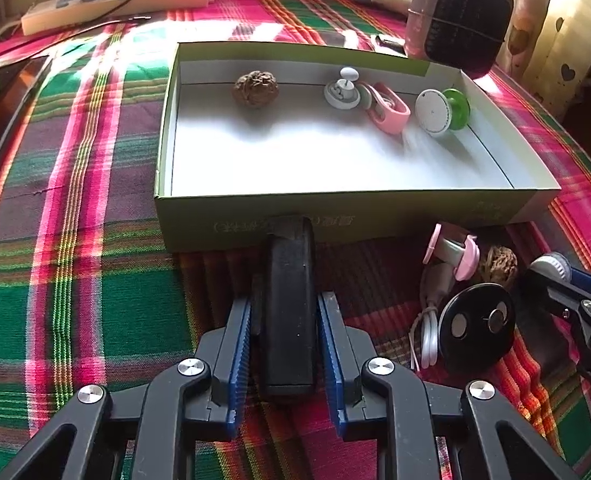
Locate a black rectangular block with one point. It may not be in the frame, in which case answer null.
287,304
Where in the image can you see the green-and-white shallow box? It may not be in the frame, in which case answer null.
338,218
